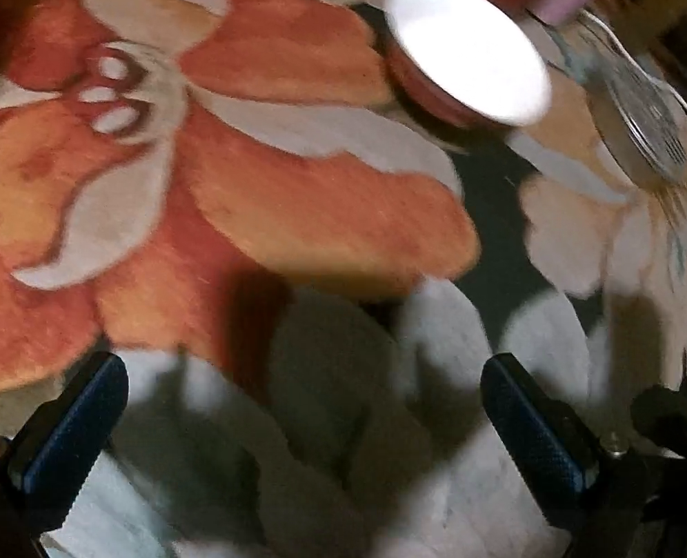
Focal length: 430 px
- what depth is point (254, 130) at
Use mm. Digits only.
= 205
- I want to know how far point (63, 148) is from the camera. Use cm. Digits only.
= 16.9
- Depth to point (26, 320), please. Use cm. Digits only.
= 14.8
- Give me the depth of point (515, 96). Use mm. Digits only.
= 227
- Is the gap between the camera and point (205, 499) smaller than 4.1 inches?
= no
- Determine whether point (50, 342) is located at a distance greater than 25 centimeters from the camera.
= no
